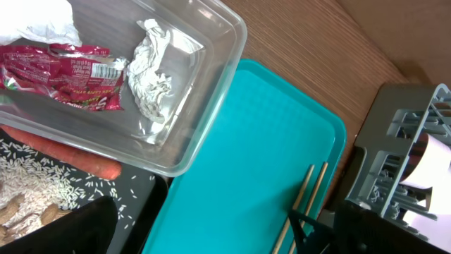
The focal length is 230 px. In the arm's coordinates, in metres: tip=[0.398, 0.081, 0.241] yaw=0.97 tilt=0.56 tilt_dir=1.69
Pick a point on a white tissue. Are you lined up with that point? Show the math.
White tissue: at (36, 20)
Going straight down, the gripper lands at: (149, 135)
Offset right in the image: about -0.112 m
Offset up in the image: about 0.128 m
Image right, in the arm's axes = (cos(yaw), sin(yaw)) = (cos(0.97), sin(0.97)) = (0.565, 0.825)
Image up, in the arm's axes = (-sin(yaw), cos(yaw)) = (-0.825, 0.565)
Move = offset right * image right + offset up * image up = -0.112 * (0.565, 0.825) + 0.128 * (-0.825, 0.565) = (-0.169, -0.020) m
Goal = tip + move = (0.398, 0.081) + (-0.169, -0.020) = (0.229, 0.061) m
Distance to move = sqrt((-0.169)^2 + (-0.020)^2) = 0.170 m
Lined up (within 0.02 m)? 0.170 >= 0.02, so no
